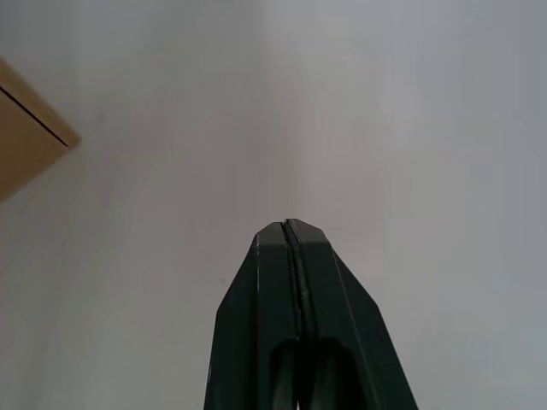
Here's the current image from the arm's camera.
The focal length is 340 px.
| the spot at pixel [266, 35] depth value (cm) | 16.0 |
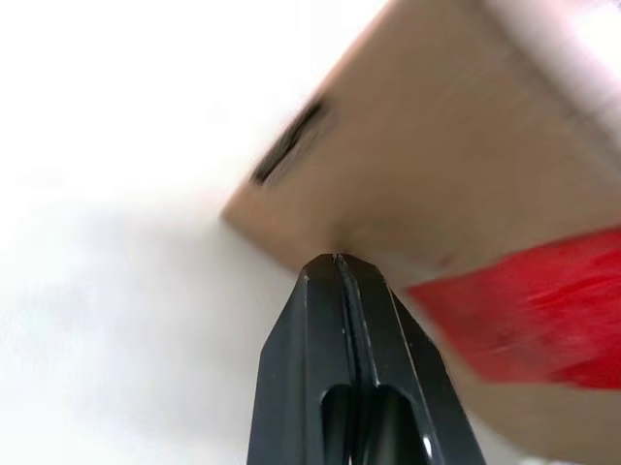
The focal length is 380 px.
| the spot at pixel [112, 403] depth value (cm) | 8.6 |
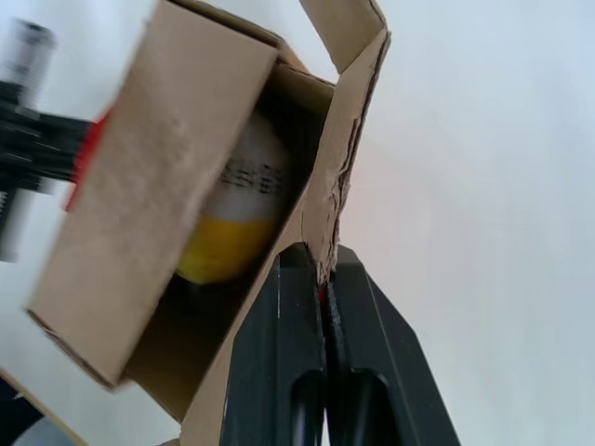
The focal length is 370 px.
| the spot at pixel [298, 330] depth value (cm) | 6.0 |
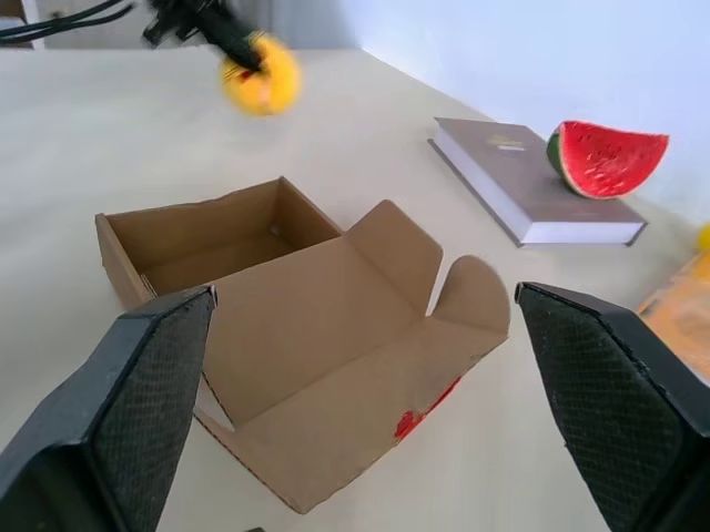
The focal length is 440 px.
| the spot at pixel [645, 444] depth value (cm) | 6.1 |
